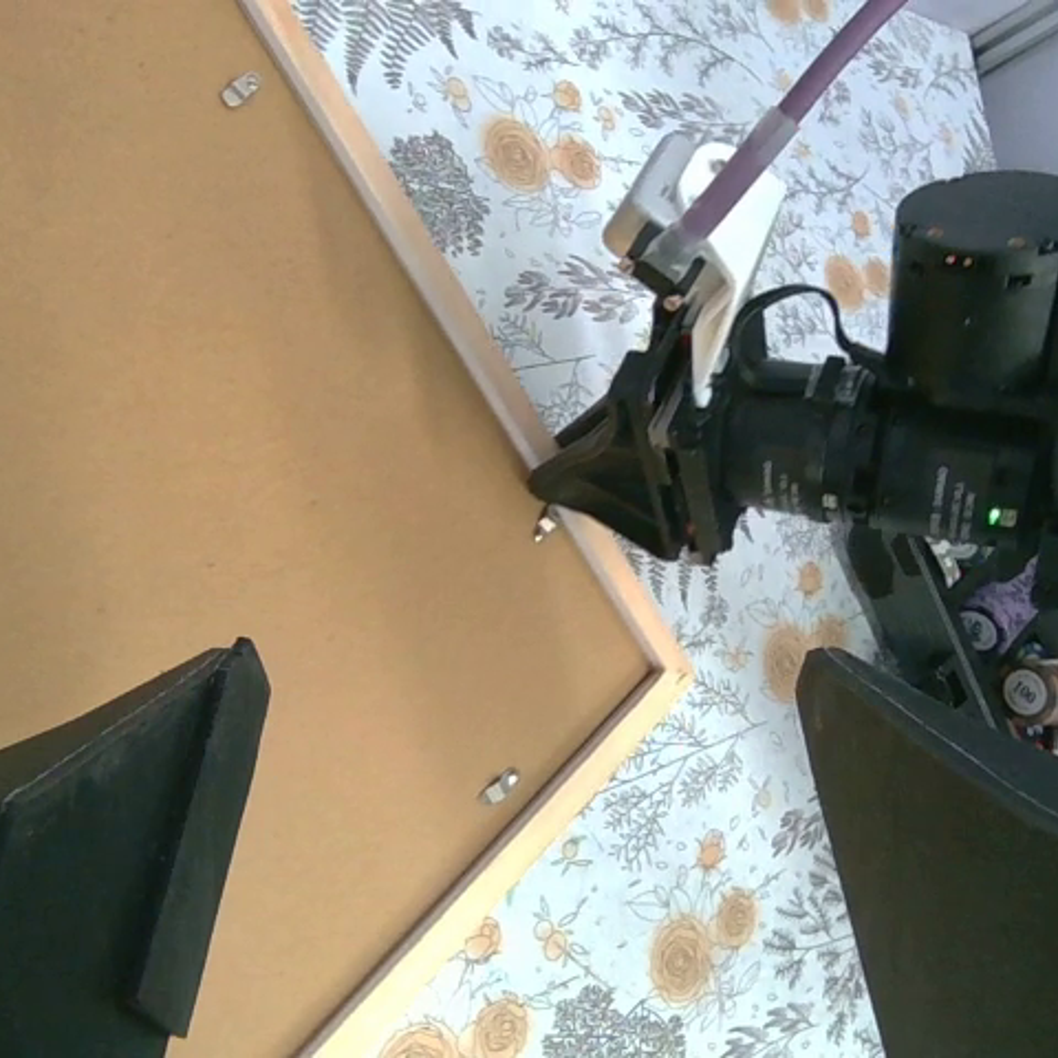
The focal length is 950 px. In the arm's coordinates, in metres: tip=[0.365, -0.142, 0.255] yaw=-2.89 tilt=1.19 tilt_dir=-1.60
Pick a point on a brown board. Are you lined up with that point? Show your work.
Brown board: at (54, 424)
Going straight down, the gripper lands at: (149, 714)
Error right in the image: about -0.043 m
Error up in the image: about 0.101 m
Image right, in the arm's axes = (cos(yaw), sin(yaw)) = (cos(-2.89), sin(-2.89)) = (-0.969, -0.249)
Image up, in the arm's axes = (-sin(yaw), cos(yaw)) = (0.249, -0.969)
Move = error right * image right + error up * image up = -0.043 * (-0.969, -0.249) + 0.101 * (0.249, -0.969) = (0.067, -0.087) m
Target = tip + move = (0.365, -0.142) + (0.067, -0.087) = (0.432, -0.229) m
Distance to move = sqrt(0.067^2 + (-0.087)^2) = 0.110 m
Lined up (within 0.02 m)? 0.110 >= 0.02, so no
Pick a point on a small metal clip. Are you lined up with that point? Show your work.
Small metal clip: at (243, 87)
Going straight down, the gripper lands at: (149, 714)
Error right in the image: about 0.009 m
Error up in the image: about 0.261 m
Image right, in the arm's axes = (cos(yaw), sin(yaw)) = (cos(-2.89), sin(-2.89)) = (-0.969, -0.249)
Image up, in the arm's axes = (-sin(yaw), cos(yaw)) = (0.249, -0.969)
Move = error right * image right + error up * image up = 0.009 * (-0.969, -0.249) + 0.261 * (0.249, -0.969) = (0.056, -0.255) m
Target = tip + move = (0.365, -0.142) + (0.056, -0.255) = (0.421, -0.397) m
Distance to move = sqrt(0.056^2 + (-0.255)^2) = 0.261 m
Lined up (within 0.02 m)? 0.261 >= 0.02, so no
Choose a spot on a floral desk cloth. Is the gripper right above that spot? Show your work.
Floral desk cloth: at (664, 946)
Going straight down, the gripper lands at: (149, 714)
Error right in the image: about 0.250 m
Error up in the image: about -0.103 m
Image right, in the arm's axes = (cos(yaw), sin(yaw)) = (cos(-2.89), sin(-2.89)) = (-0.969, -0.249)
Image up, in the arm's axes = (-sin(yaw), cos(yaw)) = (0.249, -0.969)
Move = error right * image right + error up * image up = 0.250 * (-0.969, -0.249) + (-0.103) * (0.249, -0.969) = (-0.268, 0.038) m
Target = tip + move = (0.365, -0.142) + (-0.268, 0.038) = (0.097, -0.104) m
Distance to move = sqrt((-0.268)^2 + 0.038^2) = 0.271 m
Lined up (within 0.02 m)? 0.271 >= 0.02, so no
